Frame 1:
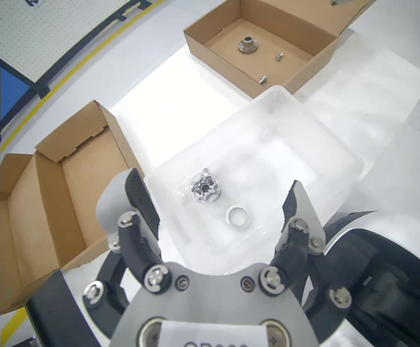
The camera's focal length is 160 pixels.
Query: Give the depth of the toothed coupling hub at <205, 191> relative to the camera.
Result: 28 cm
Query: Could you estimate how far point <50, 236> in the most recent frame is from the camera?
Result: 31 cm
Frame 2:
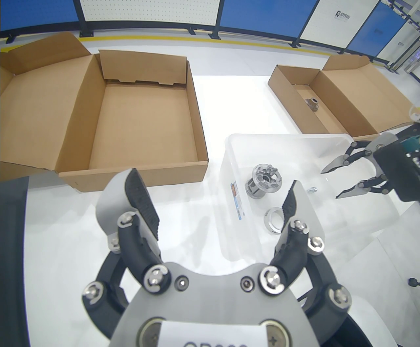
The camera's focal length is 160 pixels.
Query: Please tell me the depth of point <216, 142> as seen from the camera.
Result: 38 cm
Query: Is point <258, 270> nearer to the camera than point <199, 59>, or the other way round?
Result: Point <258, 270>
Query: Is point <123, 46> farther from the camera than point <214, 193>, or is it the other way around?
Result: Point <123, 46>
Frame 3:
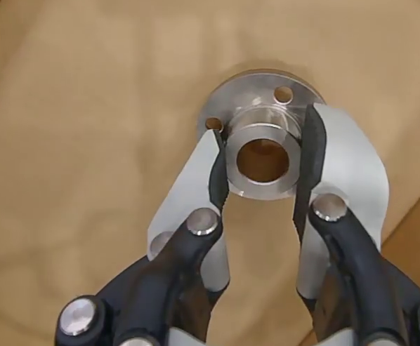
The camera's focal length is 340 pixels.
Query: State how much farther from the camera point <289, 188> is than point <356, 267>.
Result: 6 cm
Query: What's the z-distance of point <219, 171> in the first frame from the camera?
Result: 35 cm
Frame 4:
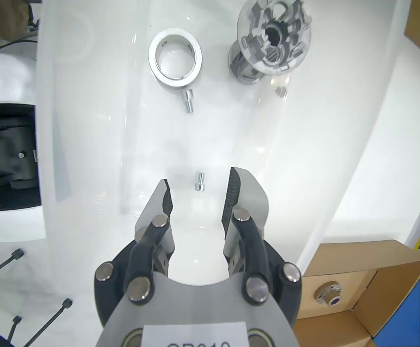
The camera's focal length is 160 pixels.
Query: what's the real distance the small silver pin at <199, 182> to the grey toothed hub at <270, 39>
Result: 15 cm
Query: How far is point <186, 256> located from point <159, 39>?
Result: 27 cm
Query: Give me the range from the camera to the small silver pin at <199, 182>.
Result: 20 cm
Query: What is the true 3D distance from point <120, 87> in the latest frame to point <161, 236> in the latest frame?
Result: 16 cm
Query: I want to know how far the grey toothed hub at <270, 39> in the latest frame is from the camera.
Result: 11 cm
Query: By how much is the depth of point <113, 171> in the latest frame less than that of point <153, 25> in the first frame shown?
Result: 113 cm
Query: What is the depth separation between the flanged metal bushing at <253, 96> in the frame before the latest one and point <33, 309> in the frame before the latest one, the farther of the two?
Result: 7 cm
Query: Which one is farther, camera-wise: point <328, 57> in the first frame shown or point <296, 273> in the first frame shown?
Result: Point <328, 57> in the first frame shown
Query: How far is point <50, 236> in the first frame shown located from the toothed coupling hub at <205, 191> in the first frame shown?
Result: 34 cm
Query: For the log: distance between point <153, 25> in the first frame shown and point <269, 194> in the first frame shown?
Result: 180 cm
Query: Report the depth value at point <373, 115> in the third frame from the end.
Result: 45 cm
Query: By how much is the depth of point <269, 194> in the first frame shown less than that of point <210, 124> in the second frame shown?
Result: 8 cm
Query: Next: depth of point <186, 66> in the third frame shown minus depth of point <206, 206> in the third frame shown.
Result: 4 cm
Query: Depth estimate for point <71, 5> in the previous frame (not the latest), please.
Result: 14 cm
